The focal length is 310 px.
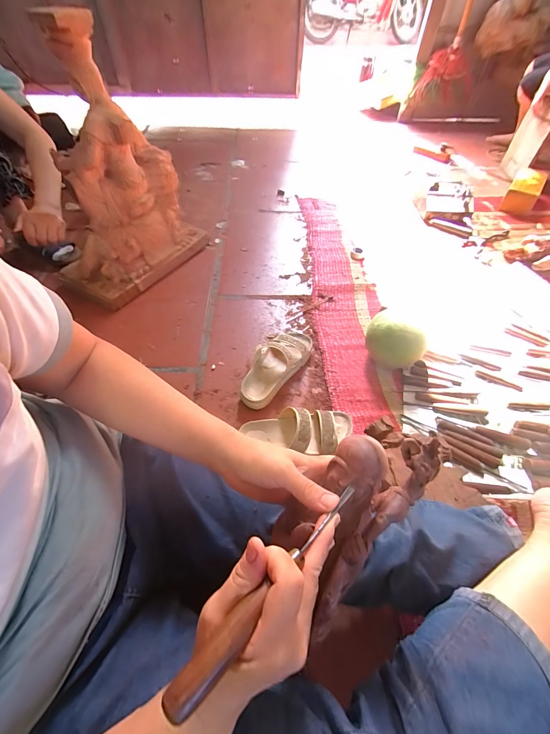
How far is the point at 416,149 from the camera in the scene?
59.39 inches

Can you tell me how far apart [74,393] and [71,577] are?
16.4 cm

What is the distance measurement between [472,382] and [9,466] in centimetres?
79.3

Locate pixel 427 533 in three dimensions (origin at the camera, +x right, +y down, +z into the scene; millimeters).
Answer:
(181, 198, 364)

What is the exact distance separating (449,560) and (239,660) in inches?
11.21

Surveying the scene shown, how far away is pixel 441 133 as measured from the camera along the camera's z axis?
1634 mm

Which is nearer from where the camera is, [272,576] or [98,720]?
[272,576]

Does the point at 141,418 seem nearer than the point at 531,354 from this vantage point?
Yes

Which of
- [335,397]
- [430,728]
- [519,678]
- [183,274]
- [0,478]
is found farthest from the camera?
[183,274]

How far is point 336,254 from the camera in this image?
1018 mm

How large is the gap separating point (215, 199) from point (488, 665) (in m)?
1.400

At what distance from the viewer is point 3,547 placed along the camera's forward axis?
7.51 inches

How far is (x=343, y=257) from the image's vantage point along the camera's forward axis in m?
1.007

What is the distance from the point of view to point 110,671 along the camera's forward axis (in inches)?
10.29

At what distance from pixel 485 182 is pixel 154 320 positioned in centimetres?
157.8

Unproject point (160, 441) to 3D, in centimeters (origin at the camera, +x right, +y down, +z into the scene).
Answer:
(-11.8, 7.7, 31.5)

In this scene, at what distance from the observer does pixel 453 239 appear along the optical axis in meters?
1.070

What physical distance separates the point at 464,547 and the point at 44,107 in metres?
2.402

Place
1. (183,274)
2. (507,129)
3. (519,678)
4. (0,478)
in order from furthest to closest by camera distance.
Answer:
1. (507,129)
2. (183,274)
3. (519,678)
4. (0,478)

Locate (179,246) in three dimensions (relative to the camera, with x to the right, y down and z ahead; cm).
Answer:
(-30.1, -38.1, 96.2)

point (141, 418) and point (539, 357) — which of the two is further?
point (539, 357)

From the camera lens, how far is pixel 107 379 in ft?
1.008

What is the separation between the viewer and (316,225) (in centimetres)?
112.5
